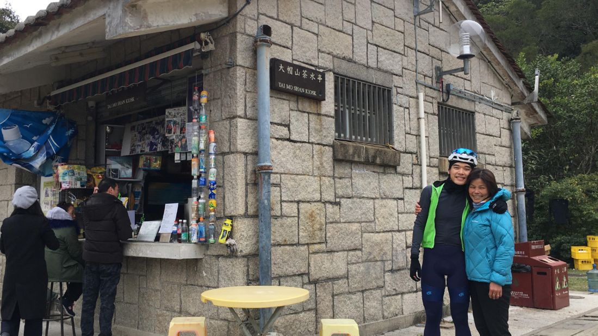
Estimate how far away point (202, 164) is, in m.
5.074
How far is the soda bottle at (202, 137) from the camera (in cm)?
511.3
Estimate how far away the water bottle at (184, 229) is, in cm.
520.3
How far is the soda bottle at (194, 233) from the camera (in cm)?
494.5
